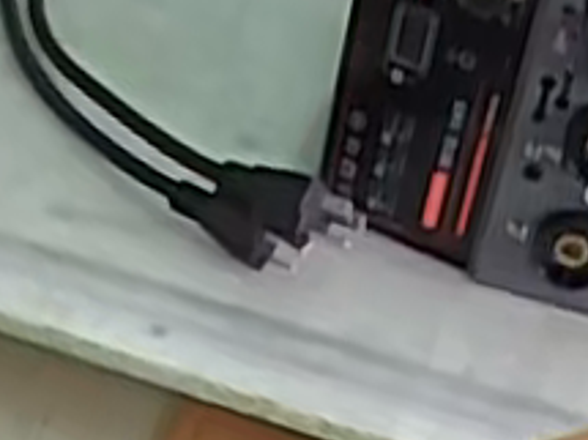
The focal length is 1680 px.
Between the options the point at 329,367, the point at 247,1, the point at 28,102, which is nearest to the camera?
the point at 329,367

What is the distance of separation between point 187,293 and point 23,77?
0.543 ft

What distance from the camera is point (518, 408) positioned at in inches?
26.34

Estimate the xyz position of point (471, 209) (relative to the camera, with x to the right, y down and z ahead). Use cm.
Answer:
(7.3, -0.5, 71.2)

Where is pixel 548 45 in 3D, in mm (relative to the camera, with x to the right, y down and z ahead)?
(99, -69, 681)

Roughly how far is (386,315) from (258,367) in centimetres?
6.9

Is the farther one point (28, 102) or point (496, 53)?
point (28, 102)

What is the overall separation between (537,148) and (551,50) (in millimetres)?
39

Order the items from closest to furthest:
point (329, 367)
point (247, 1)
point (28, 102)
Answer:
point (329, 367)
point (28, 102)
point (247, 1)

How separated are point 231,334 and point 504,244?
12.8cm

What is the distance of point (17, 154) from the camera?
2.433ft

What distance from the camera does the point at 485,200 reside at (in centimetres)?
71.3

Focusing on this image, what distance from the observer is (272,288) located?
0.689 m

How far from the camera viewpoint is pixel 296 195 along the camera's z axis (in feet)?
2.173

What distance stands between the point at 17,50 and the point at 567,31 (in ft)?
0.894

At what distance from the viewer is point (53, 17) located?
2.732 feet

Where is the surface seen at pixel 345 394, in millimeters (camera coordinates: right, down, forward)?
(19, 66, 647)

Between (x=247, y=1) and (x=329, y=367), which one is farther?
(x=247, y=1)

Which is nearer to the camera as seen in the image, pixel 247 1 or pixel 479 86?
pixel 479 86

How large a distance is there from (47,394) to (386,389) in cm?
13.4

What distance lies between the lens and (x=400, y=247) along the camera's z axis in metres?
0.727

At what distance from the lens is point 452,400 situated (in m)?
0.663

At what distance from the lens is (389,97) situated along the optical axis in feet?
2.295
